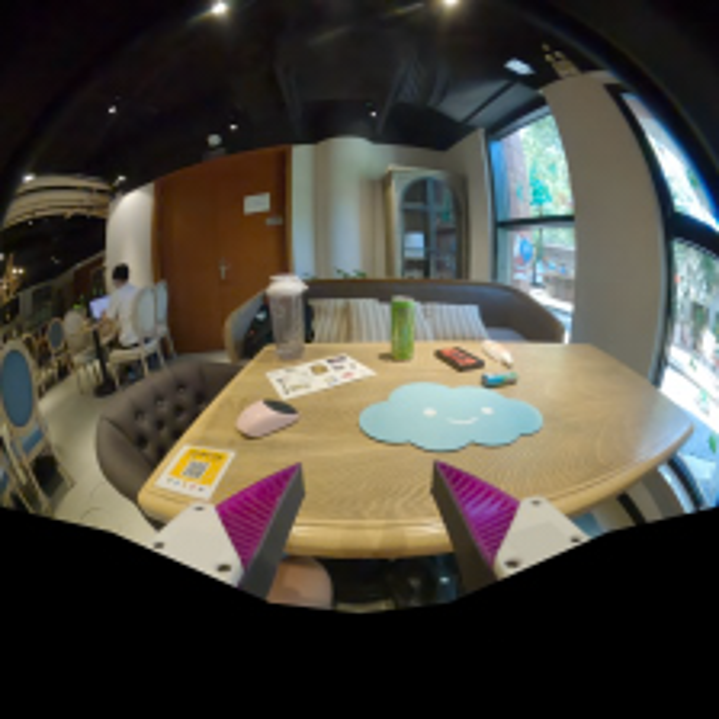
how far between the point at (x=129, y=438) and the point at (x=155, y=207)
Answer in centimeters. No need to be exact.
342 centimeters
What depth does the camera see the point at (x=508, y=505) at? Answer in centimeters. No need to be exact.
9 centimeters
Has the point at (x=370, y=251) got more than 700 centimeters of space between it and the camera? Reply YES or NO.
NO
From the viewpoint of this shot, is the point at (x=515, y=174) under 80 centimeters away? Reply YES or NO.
NO
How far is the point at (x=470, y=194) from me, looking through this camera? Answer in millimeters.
2438 millimeters
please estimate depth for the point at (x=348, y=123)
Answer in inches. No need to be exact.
88 inches
